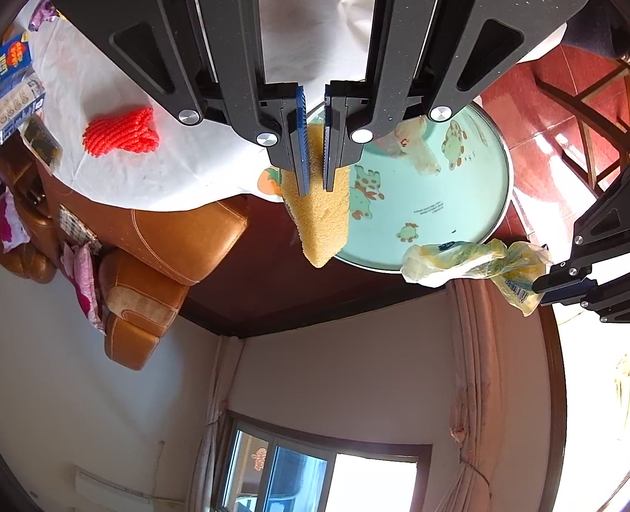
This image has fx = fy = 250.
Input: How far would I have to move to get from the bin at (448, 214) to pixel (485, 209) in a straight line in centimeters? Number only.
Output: 6.9
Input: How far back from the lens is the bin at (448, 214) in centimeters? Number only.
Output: 28.9
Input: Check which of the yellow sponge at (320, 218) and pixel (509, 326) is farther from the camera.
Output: pixel (509, 326)
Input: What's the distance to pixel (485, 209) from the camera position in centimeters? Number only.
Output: 22.1
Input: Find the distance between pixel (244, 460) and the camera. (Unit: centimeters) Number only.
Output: 160.9
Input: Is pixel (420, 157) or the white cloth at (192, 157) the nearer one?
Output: white cloth at (192, 157)
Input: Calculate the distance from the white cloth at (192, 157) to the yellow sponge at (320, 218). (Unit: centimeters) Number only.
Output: 14.4
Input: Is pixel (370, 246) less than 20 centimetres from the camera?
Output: no
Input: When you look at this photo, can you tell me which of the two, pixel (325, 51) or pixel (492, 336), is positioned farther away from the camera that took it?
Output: pixel (492, 336)
